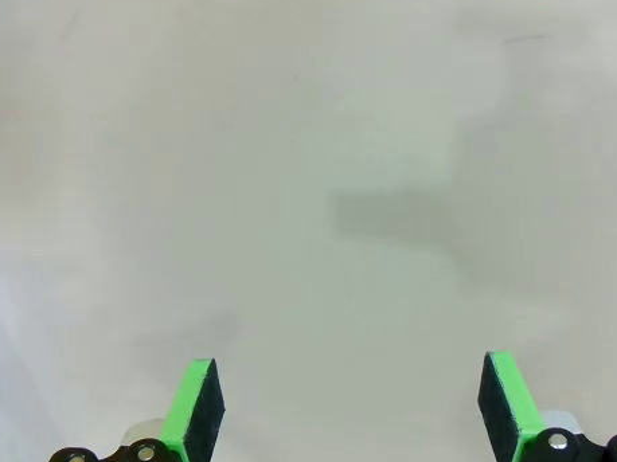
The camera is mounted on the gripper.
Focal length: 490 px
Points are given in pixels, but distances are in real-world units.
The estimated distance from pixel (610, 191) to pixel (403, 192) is 13.2 cm.
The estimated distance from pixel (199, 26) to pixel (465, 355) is 28.0 cm.
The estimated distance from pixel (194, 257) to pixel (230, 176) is 6.5 cm.
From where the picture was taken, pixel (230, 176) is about 31.5 cm away.
